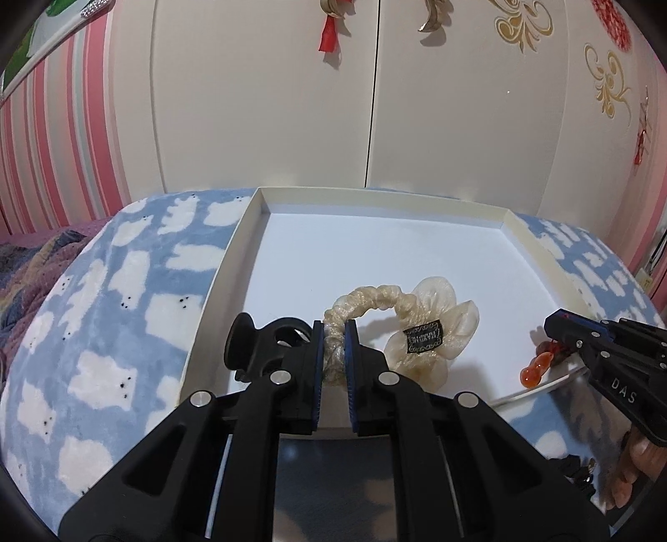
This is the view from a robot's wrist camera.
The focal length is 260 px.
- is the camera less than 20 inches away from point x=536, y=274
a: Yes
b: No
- a
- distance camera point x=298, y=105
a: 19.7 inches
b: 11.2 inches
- b
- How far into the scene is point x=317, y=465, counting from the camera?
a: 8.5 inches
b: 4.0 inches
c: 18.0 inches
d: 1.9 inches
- b
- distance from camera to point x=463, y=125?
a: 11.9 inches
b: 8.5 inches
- a
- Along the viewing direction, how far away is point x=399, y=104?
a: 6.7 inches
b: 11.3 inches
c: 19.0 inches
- b
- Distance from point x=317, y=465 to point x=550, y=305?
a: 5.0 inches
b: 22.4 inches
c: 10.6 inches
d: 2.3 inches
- c
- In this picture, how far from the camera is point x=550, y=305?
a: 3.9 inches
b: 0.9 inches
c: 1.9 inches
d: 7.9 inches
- d
